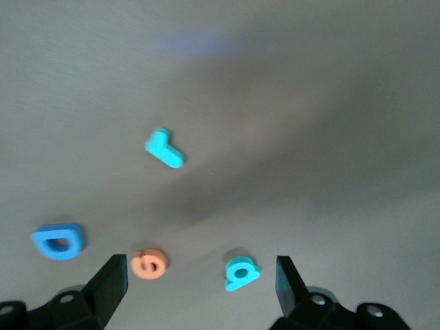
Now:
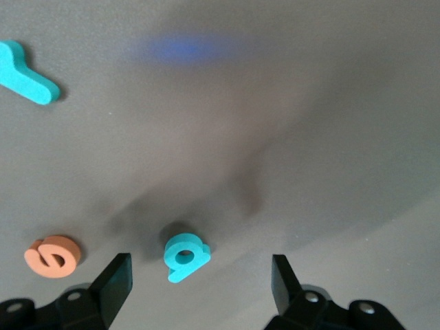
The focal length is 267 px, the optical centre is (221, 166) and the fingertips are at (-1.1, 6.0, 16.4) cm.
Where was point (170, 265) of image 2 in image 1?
[229, 278]
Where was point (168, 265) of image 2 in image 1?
[228, 278]
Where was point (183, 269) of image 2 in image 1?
[238, 282]
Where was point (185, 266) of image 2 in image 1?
[240, 279]
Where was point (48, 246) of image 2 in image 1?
[149, 256]
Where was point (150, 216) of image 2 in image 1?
[221, 242]
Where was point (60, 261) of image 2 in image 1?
[153, 267]
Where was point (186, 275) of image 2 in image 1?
[240, 286]
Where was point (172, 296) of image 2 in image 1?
[228, 301]
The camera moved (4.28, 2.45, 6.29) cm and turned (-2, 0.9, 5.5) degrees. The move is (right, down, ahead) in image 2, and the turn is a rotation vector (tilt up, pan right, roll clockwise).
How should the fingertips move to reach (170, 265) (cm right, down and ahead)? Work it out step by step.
Same point in image 1: (229, 278)
Lens distortion: small
Corrected for the turn = (229, 278) rotated by (2, -0.9, -5.5) degrees = (235, 266)
Disparity in x = 235 - 170 = 65 px
Pixels from centre = 235 - 221 = 14 px
Depth = (focal length * move right - pixels from centre * move ahead) / disparity = (267 * 4.28 - 14 * 6.29) / 65 = (1142.76 - 88.06) / 65 = 1054.7 / 65 = 16.2 cm
Right of the camera = (x - centre x) * depth / focal length = (170 - 221) * 16.2 / 267 = -3.1 cm
Down from the camera = (y - centre y) * depth / focal length = (265 - 166) * 16.2 / 267 = 6.0 cm
Offset = (right, down, depth) - fingertips = (-3.1, 6.0, 16.2) - (-1.1, 6.0, 16.4) = (-2.0, 0.0, -0.2) cm
Between the fingers? maybe
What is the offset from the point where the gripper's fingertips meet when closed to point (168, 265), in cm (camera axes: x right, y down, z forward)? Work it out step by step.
Same point in image 1: (228, 278)
Lens distortion: small
Corrected for the turn = (228, 278) rotated by (2, -0.9, -5.5) degrees = (234, 266)
Disparity in x = 234 - 168 = 66 px
Pixels from centre = 234 - 221 = 13 px
Depth = (focal length * move right - pixels from centre * move ahead) / disparity = (267 * 4.28 - 13 * 6.29) / 66 = (1142.76 - 81.77) / 66 = 1060.99 / 66 = 16.1 cm
Right of the camera = (x - centre x) * depth / focal length = (168 - 221) * 16.1 / 267 = -3.2 cm
Down from the camera = (y - centre y) * depth / focal length = (265 - 166) * 16.1 / 267 = 6.0 cm
Offset = (right, down, depth) - fingertips = (-3.2, 6.0, 16.1) - (-1.1, 6.0, 16.4) = (-2.1, 0.0, -0.3) cm
Between the fingers? maybe
